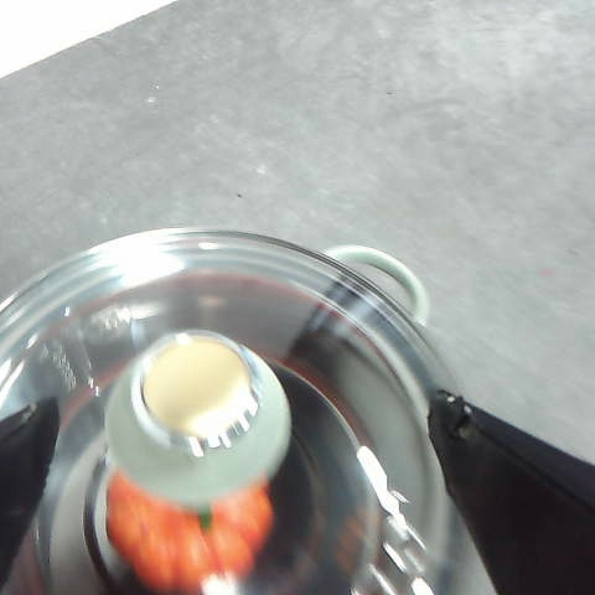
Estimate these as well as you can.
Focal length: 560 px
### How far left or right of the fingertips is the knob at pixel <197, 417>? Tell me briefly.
About 1.7 centimeters to the left, I think.

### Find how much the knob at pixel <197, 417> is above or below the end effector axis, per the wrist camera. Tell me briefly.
Target offset 3.6 centimeters down.

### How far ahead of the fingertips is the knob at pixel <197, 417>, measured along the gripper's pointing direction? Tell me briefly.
About 5.5 centimeters, forward only.

